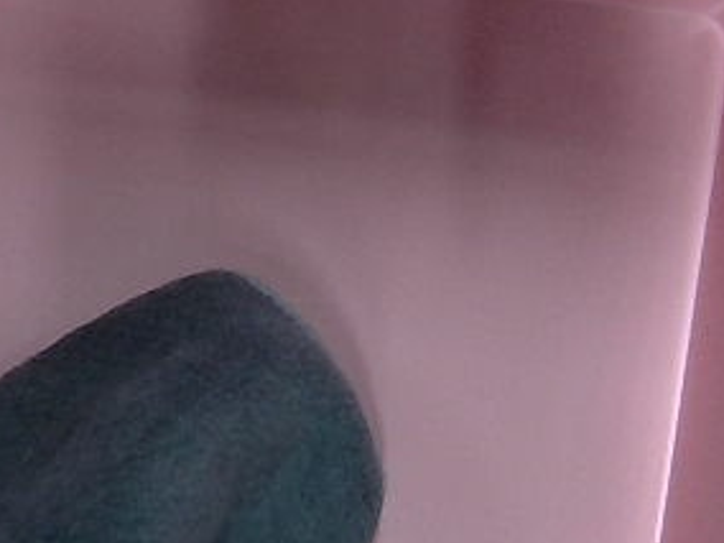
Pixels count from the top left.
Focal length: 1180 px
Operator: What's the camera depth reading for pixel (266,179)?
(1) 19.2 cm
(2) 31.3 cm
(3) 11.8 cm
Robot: 2
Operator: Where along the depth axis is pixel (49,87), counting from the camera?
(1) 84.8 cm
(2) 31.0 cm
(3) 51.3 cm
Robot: 2
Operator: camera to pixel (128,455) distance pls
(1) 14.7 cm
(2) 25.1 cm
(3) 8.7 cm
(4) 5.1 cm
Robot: 2
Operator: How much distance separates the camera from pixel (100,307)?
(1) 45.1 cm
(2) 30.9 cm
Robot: 2
